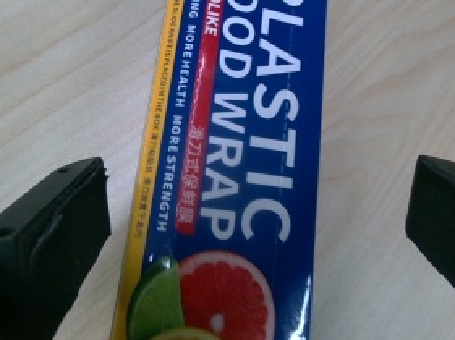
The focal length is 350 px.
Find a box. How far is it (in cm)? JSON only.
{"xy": [214, 289], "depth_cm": 8.9}
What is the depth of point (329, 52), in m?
0.174
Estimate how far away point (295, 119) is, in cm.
10.4
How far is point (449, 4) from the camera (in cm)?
19.6
